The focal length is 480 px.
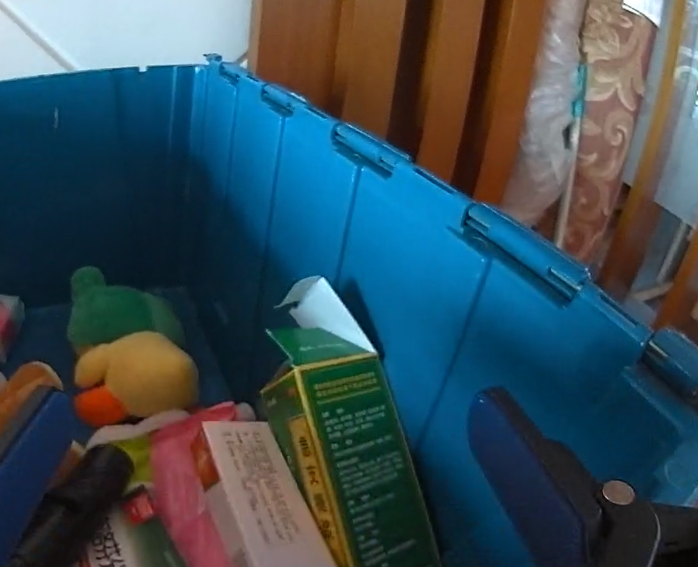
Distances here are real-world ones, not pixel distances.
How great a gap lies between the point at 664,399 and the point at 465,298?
0.094m

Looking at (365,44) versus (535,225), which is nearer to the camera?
(365,44)

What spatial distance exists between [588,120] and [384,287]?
0.799 m

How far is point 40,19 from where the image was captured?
1.608ft

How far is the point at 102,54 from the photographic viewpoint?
556 millimetres

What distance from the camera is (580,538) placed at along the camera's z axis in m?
0.071

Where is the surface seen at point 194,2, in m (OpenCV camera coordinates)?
(-0.209, -0.402, 0.575)

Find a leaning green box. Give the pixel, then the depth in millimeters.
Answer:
(351, 488), 207 millimeters

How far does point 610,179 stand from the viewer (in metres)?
0.877

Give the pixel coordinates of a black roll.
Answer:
[64,527]

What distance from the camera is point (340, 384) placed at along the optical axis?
0.747ft

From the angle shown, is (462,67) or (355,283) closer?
(355,283)

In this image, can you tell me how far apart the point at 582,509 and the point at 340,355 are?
0.169 metres

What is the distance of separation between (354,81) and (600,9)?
0.553 m

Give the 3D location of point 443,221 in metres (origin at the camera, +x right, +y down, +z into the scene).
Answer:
(0.041, -0.026, 0.203)

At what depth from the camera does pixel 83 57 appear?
1.795 ft

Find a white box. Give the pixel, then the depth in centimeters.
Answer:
[273, 535], 19.5 centimeters

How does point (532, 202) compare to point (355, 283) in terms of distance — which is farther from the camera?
point (532, 202)

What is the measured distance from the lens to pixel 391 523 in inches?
8.11

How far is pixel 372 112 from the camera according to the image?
2.165 ft
